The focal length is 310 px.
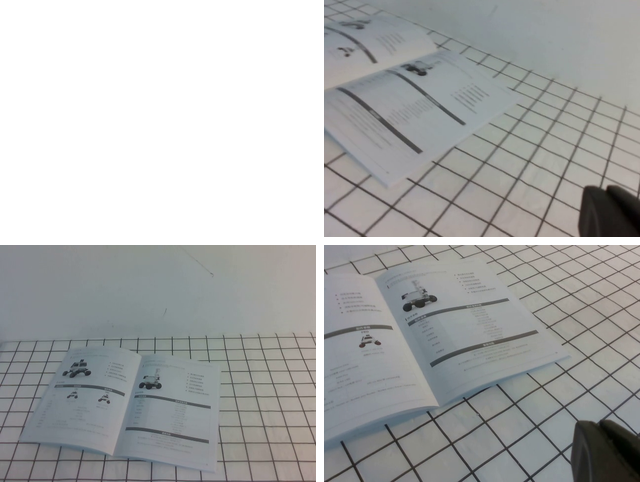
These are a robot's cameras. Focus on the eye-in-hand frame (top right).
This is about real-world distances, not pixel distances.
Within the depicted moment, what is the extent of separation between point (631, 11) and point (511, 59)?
224 millimetres

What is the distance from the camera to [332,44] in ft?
1.632

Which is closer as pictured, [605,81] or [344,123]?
[344,123]

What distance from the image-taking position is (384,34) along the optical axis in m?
0.550

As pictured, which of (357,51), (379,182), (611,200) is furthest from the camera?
(357,51)

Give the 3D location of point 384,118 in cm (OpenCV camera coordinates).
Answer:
(-13.3, 0.0, 42.2)

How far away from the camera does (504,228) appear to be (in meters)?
0.333

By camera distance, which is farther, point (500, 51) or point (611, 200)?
point (500, 51)

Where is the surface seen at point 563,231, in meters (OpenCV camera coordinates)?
(0.091, 0.126, 0.343)

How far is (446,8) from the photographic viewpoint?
24.86 inches

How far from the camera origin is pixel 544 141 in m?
0.452

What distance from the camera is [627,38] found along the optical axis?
49.7 centimetres

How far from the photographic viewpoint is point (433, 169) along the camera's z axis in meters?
0.376

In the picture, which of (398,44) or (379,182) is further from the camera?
(398,44)

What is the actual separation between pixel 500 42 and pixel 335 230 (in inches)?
17.45

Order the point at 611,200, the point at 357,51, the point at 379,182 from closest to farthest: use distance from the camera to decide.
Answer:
1. the point at 611,200
2. the point at 379,182
3. the point at 357,51

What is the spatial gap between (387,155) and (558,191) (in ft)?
0.710

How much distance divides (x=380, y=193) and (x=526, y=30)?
390 mm

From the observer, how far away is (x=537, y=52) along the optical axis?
1.918ft

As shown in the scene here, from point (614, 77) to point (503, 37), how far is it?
8.55 inches

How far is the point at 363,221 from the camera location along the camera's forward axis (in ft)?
1.021

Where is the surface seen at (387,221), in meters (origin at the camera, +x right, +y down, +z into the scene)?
(-0.097, 0.106, 0.315)

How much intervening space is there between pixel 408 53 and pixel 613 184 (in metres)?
0.392
